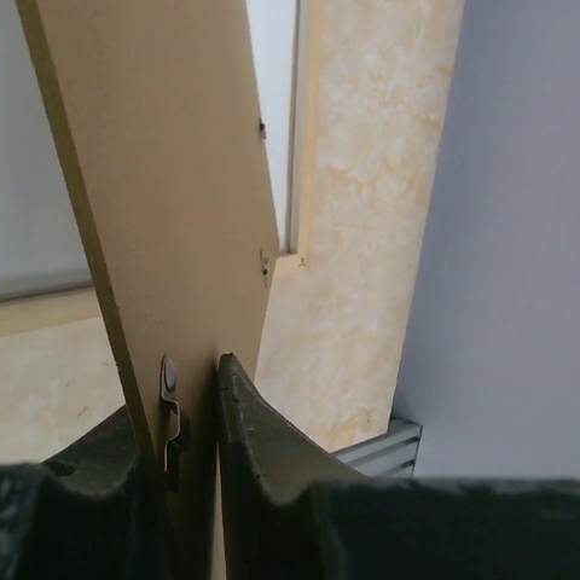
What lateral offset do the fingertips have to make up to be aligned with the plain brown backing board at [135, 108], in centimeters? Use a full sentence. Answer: To be in line with the plain brown backing board at [135, 108], the fingertips should slide 1.1cm left.
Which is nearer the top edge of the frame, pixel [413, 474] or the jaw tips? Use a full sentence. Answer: The jaw tips are closer to the top edge than pixel [413, 474].
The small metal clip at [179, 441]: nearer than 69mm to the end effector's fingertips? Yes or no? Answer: yes
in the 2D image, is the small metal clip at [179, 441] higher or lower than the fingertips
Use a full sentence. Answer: In the 2D image, the small metal clip at [179, 441] appears lower than the fingertips.
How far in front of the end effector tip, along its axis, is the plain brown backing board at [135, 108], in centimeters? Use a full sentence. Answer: The approach-axis offset between the TCP and the plain brown backing board at [135, 108] is 1.1cm.
